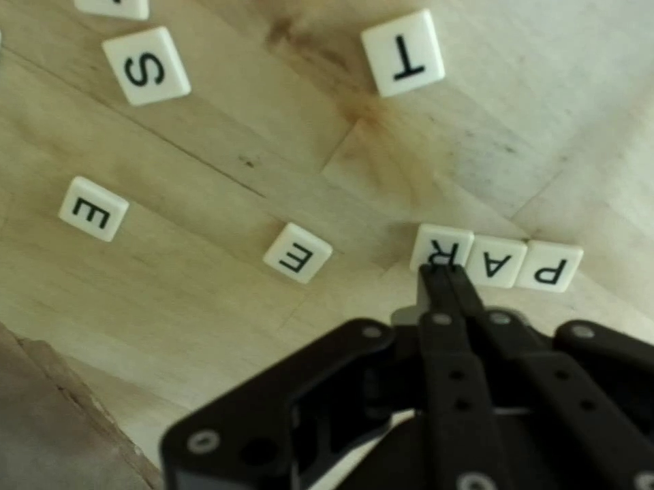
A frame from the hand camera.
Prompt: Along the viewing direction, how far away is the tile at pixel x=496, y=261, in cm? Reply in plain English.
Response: The tile at pixel x=496, y=261 lies at roughly 17.3cm from the camera.

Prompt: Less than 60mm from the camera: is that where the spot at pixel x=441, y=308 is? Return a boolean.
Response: false

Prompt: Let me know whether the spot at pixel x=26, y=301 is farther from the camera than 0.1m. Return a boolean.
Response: true

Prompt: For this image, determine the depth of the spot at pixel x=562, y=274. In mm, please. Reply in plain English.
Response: From the viewpoint of this photo, the spot at pixel x=562, y=274 is 174mm away.

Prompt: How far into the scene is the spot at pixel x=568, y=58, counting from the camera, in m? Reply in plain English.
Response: Looking through the camera, the spot at pixel x=568, y=58 is about 0.134m away.

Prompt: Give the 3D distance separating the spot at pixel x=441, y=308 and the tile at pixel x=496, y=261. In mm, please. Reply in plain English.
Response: A string stretched from the spot at pixel x=441, y=308 to the tile at pixel x=496, y=261 would measure 50mm.

